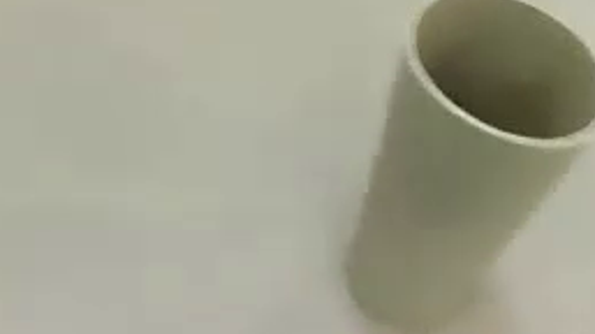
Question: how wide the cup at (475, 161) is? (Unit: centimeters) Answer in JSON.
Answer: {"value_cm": 7.1}

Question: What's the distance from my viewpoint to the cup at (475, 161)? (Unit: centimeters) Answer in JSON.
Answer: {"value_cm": 30.1}

